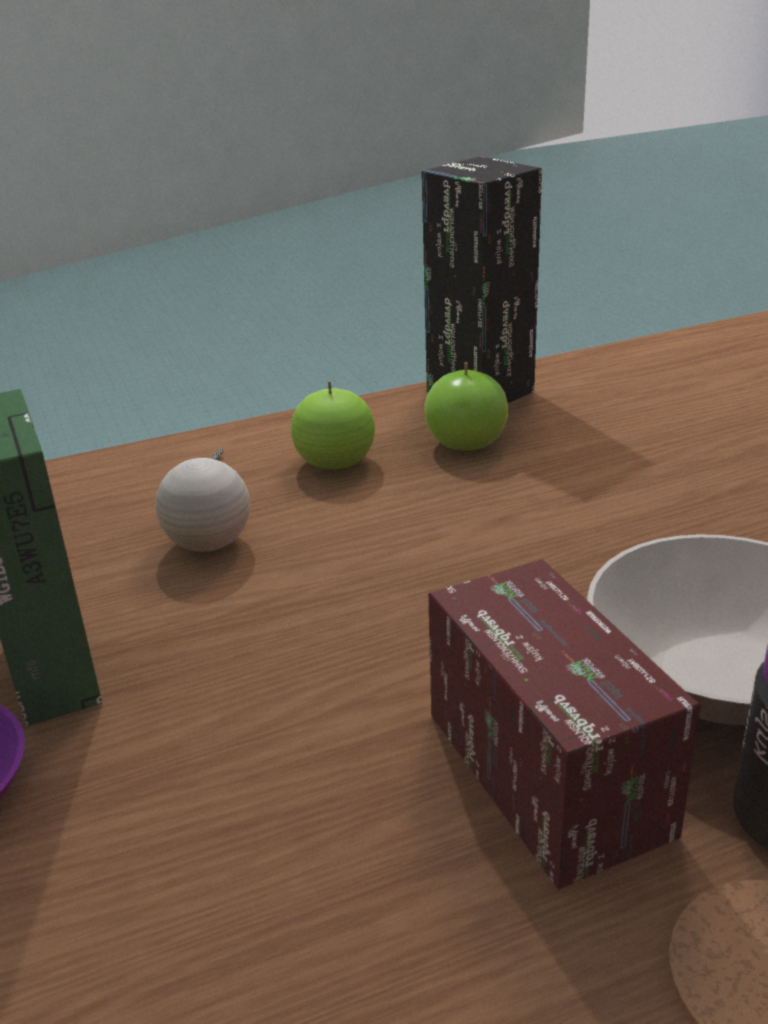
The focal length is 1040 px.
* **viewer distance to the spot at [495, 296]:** 850 millimetres.
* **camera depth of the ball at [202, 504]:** 686 millimetres.
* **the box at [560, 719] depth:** 443 millimetres.
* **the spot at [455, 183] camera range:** 816 millimetres.
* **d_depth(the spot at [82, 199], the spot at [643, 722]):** 3581 millimetres.
